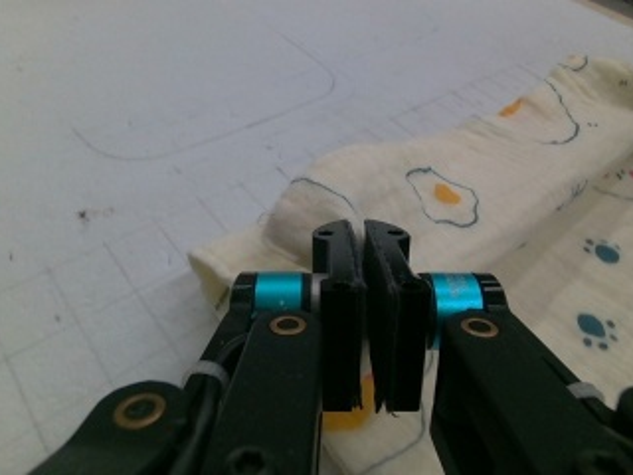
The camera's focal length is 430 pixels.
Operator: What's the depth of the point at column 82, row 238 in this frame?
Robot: about 6.1in
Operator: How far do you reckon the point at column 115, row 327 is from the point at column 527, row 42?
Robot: about 14.1in
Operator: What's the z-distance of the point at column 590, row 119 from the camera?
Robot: about 8.8in
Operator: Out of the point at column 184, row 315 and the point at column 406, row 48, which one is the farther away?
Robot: the point at column 406, row 48
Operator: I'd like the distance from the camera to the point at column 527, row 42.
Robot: about 13.4in
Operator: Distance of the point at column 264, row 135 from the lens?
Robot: about 8.3in
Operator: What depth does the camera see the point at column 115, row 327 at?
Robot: about 5.4in
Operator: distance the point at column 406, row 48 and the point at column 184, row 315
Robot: about 9.7in
